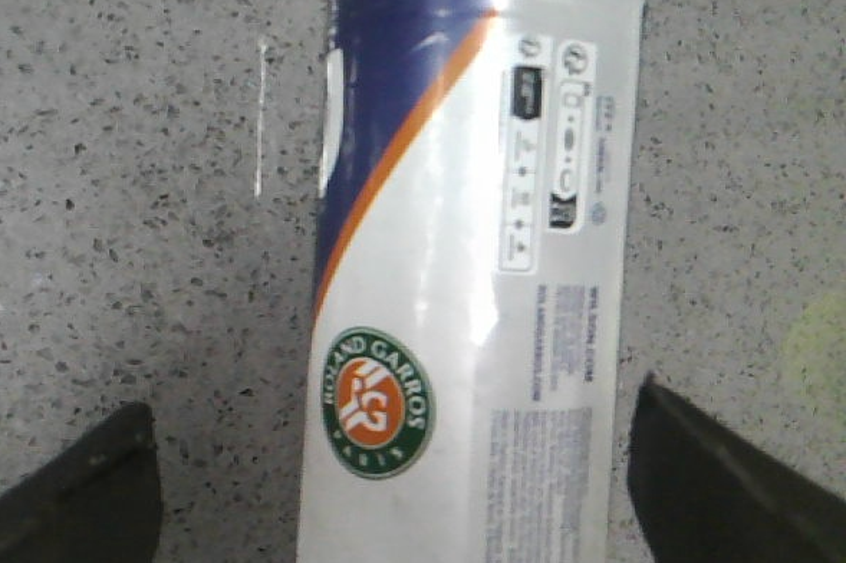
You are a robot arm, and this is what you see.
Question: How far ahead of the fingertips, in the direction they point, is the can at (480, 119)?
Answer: Estimated 2.0 cm.

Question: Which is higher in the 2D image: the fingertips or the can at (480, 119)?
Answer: In the 2D image, the can at (480, 119) appears higher than the fingertips.

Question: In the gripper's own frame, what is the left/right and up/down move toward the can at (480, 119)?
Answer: The gripper should go 1.3 cm to the right and 5.0 cm up.

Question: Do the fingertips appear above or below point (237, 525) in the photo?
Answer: The fingertips appear above point (237, 525) in the photo.

